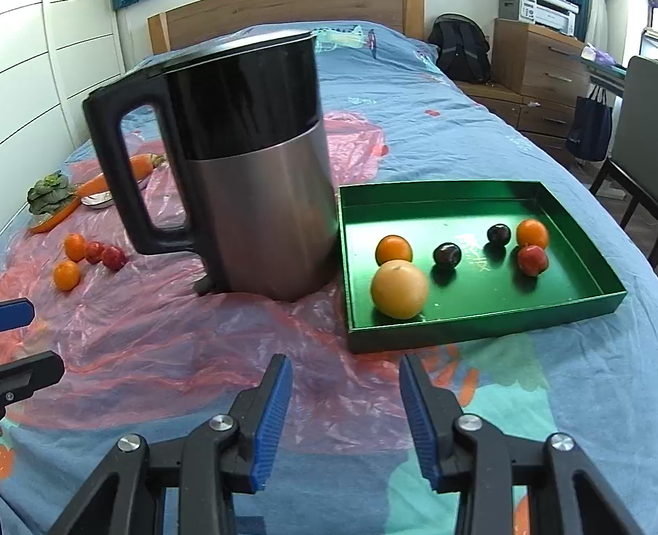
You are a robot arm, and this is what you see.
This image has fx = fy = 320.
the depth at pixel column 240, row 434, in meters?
0.074 meters
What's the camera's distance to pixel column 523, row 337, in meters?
0.245 meters
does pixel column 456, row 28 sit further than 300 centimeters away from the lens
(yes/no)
No
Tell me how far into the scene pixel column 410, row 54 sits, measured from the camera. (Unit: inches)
44.4 inches
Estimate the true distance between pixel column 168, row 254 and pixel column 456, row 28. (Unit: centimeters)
179.5 centimeters
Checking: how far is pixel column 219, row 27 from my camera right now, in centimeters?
132.3 centimeters
